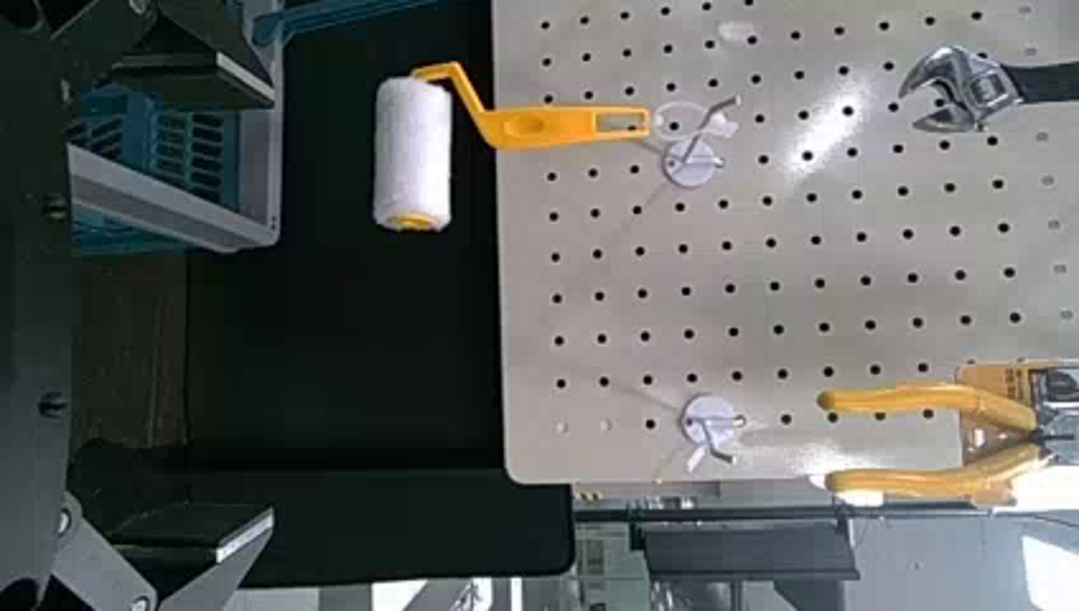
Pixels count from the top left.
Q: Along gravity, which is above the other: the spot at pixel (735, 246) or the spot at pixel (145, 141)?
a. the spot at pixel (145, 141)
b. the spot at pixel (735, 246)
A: a
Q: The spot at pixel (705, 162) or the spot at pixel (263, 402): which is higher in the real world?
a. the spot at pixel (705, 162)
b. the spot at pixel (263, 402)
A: a
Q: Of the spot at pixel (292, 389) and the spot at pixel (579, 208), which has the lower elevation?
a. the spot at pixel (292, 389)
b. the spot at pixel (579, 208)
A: a
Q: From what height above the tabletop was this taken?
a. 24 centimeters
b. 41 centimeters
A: b
